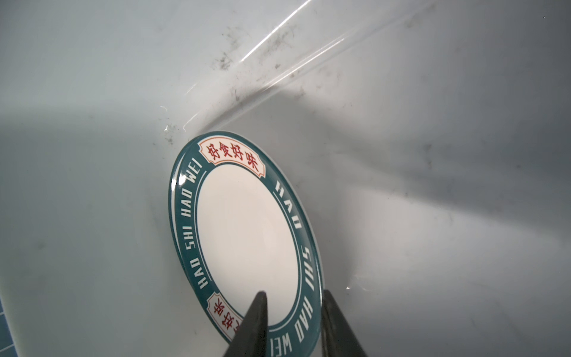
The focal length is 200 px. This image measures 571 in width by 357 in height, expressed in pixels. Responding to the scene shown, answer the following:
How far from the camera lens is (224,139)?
134mm

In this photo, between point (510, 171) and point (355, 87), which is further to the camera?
point (355, 87)

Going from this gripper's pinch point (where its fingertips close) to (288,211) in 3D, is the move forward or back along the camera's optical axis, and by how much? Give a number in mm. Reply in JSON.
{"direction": "forward", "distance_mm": 19}

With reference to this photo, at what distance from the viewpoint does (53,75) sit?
0.419 ft

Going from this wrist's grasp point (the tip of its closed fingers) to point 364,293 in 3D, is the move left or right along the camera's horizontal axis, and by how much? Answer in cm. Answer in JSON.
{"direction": "right", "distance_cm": 5.2}

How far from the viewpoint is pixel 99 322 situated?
0.585ft

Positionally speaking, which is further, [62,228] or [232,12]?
[62,228]

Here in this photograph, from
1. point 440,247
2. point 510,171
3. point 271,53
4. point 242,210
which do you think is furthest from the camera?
point 242,210

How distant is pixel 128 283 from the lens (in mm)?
201

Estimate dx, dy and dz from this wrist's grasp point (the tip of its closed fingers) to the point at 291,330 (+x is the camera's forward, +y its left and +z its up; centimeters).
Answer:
(4.1, -0.2, -4.2)

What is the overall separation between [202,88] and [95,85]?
0.235 ft

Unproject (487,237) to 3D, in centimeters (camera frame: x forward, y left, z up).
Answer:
(9.7, -9.6, -2.4)

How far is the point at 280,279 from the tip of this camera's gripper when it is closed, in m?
0.052

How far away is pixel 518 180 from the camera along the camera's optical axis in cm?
8.8

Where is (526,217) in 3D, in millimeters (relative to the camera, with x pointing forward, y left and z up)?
(88, -105, -14)

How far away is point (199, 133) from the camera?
20.4cm

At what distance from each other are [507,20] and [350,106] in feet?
0.220

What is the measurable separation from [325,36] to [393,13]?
0.035 m

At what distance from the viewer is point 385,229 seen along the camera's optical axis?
4.83 inches

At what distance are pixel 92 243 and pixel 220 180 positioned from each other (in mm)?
140

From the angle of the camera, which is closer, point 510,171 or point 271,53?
point 510,171

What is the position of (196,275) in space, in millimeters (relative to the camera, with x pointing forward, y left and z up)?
(201, 94, -86)

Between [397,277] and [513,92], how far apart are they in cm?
10.3

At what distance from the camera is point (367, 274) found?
13.5 centimetres

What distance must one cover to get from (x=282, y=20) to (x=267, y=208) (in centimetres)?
11.0

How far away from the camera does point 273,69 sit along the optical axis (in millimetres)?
138

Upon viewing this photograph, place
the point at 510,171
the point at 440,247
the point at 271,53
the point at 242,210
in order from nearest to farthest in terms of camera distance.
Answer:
the point at 510,171 < the point at 440,247 < the point at 271,53 < the point at 242,210
